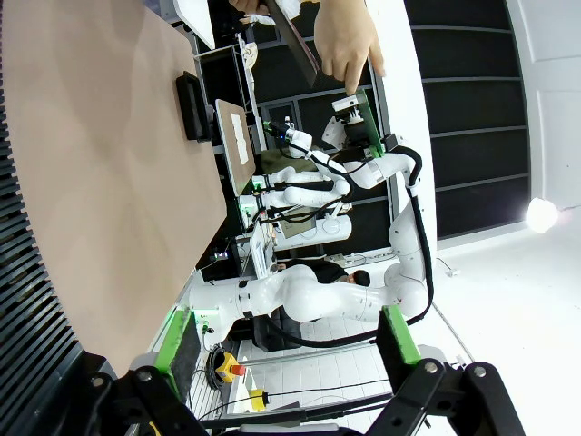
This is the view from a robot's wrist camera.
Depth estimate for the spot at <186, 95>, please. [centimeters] 75.5
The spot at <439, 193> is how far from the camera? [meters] 4.856
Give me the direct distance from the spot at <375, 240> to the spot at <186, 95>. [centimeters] 484.1
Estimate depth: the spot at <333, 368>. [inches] 127.5
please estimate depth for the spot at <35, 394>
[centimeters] 17.2
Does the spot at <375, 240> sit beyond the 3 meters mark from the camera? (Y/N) Y
